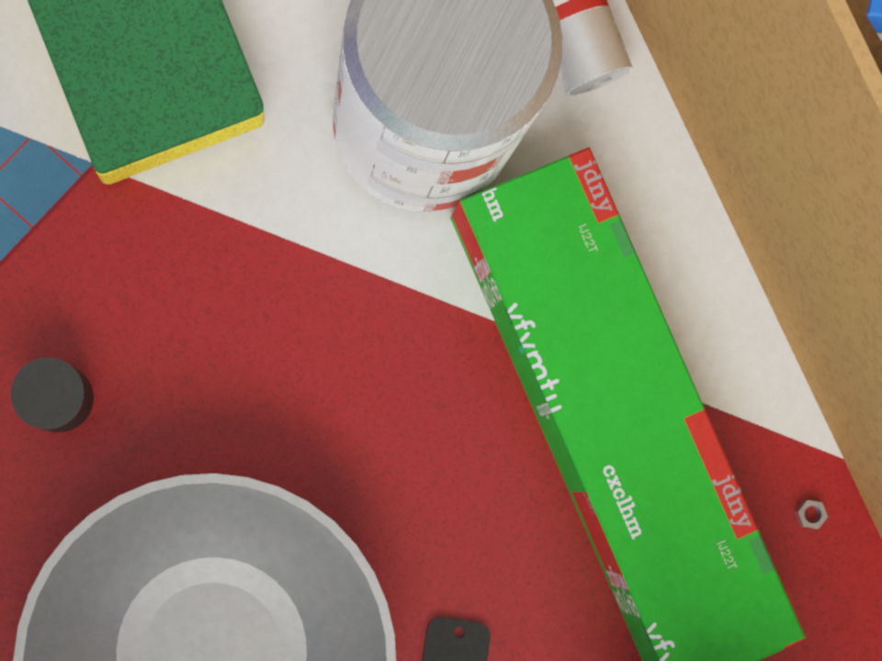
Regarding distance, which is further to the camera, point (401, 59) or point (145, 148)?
point (145, 148)

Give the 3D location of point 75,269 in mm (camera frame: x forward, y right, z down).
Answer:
(627, -130, -22)

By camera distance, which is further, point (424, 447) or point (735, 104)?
point (424, 447)

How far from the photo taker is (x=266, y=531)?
606 mm

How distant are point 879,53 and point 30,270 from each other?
1.057ft

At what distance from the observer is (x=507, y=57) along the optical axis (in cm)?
52.1

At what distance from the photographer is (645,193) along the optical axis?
64.6 centimetres

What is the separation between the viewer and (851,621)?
639 millimetres

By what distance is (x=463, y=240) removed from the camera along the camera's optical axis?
0.629 m

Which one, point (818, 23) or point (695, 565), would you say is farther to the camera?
point (695, 565)

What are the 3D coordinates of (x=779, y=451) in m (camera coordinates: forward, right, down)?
(0.643, 0.124, 0.044)

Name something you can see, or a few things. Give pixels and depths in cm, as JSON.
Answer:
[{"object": "nut", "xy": [819, 511], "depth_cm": 63.9}, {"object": "battery", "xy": [590, 46], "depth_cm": 62.2}]

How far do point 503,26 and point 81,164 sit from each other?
0.813 m

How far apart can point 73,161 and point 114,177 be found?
686 mm

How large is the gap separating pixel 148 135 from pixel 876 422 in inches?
10.51

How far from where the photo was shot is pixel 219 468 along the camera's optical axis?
2.049 ft

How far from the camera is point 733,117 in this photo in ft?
1.951

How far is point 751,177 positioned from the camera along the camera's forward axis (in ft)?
1.980
